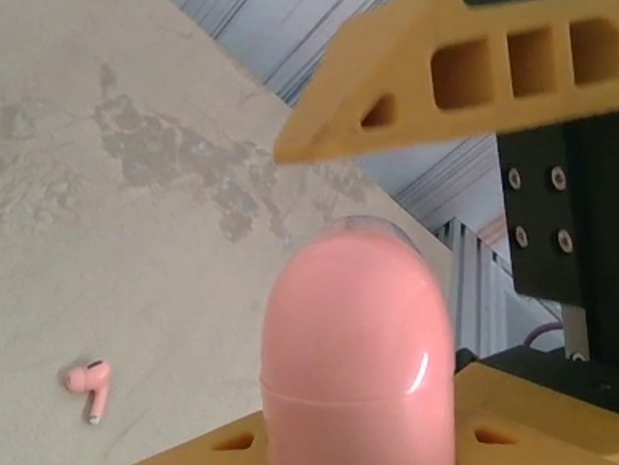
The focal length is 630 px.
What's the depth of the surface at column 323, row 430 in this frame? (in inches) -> 2.4 inches
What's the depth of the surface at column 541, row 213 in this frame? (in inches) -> 6.2 inches
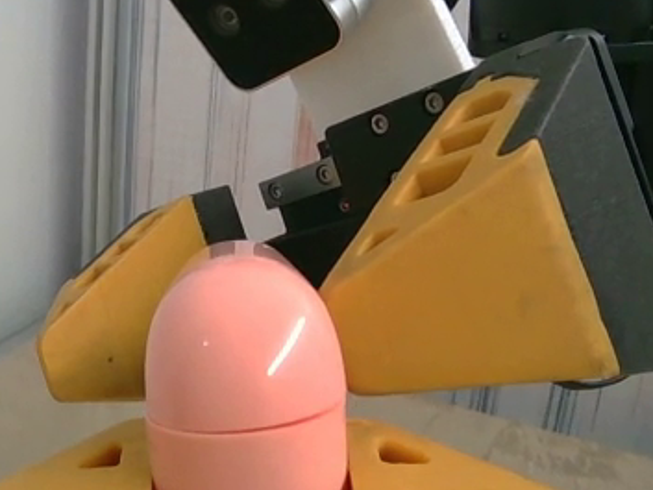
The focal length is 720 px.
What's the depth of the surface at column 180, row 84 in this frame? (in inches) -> 31.8 inches
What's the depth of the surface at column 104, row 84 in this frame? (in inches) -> 32.2 inches
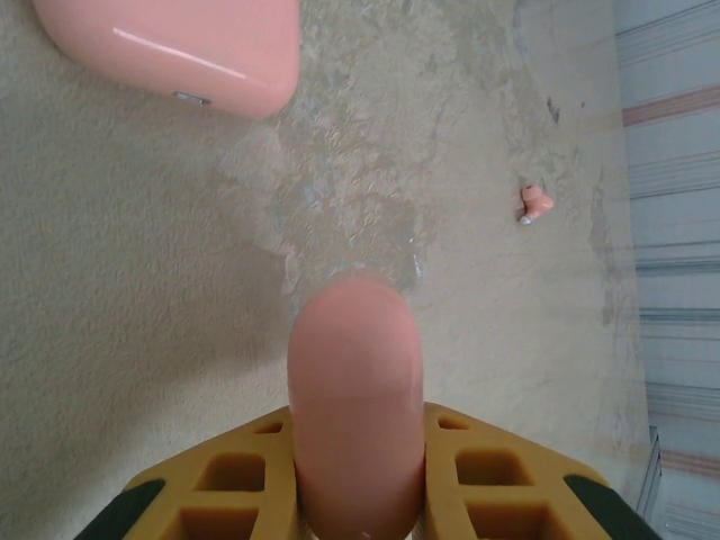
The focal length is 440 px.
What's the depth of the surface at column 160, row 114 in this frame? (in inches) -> 4.1 inches
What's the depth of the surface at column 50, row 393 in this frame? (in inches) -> 3.4 inches
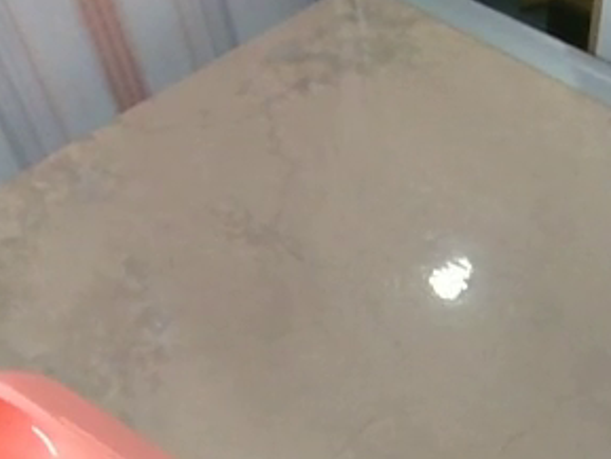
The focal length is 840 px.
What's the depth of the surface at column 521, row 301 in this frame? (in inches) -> 20.3 inches
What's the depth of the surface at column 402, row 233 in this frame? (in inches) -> 22.3 inches
